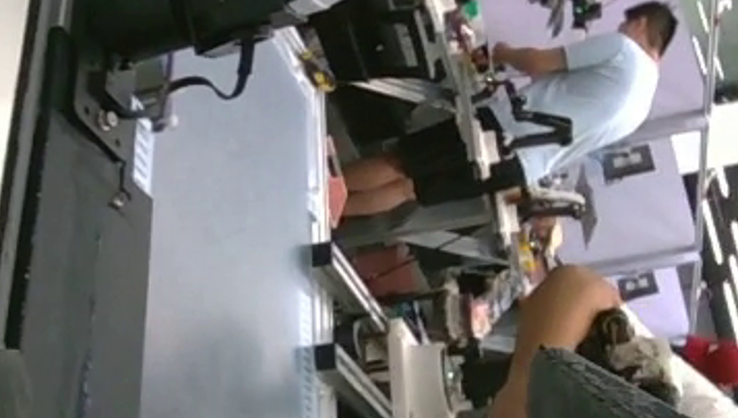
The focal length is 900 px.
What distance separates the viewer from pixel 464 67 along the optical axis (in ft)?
9.330

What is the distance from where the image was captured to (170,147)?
704 millimetres

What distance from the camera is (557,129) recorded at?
287.4 centimetres

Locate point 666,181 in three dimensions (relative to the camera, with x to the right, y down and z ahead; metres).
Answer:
(1.196, -0.103, 3.750)

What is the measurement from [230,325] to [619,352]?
1.962 ft

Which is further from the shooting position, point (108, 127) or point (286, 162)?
point (286, 162)

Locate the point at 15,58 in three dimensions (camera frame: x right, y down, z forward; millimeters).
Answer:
(-207, -88, 513)

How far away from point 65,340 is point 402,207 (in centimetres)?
258.7

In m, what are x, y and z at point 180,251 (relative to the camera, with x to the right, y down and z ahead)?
(-0.145, 0.034, 0.684)

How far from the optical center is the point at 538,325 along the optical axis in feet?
4.045

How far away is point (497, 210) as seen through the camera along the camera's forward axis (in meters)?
3.102

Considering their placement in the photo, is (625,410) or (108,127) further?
(108,127)

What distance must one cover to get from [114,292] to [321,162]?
582mm

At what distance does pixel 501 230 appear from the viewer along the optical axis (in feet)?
10.371

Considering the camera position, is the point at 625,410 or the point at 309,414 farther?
the point at 309,414

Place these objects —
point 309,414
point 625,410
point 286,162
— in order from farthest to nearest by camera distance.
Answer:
1. point 286,162
2. point 309,414
3. point 625,410

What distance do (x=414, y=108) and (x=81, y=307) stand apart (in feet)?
8.185

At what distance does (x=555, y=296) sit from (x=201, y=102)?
2.168ft

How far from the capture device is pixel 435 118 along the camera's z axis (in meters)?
2.999

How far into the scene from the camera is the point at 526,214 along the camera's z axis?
128.69 inches

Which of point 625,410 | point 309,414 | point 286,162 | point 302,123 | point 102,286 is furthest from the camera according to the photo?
point 302,123

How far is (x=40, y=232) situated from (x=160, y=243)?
5.95 inches

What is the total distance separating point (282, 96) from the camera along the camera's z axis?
1.024m
